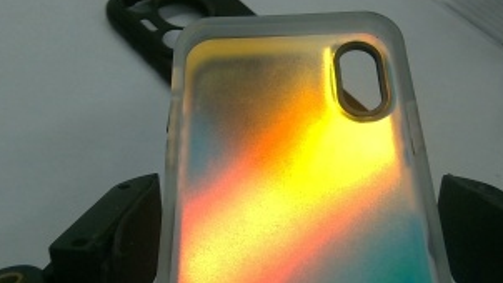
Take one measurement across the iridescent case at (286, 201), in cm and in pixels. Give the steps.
Physical size: about 6.5 cm
Edges: (166, 202), (434, 201)
Size in pixels = sqrt((434 - 166)^2 + (202 - 201)^2) = 268 px
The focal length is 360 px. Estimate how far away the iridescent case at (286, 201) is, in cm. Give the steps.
Depth = focal length * physical size / size in pixels = 360 * 6.5 / 268 = 8.7 cm
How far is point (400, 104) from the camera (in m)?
0.10
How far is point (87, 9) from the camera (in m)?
0.21
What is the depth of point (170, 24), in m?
0.20
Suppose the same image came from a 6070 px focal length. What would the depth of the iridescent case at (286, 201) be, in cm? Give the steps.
Depth = focal length * physical size / size in pixels = 6070 * 6.5 / 268 = 147.2 cm
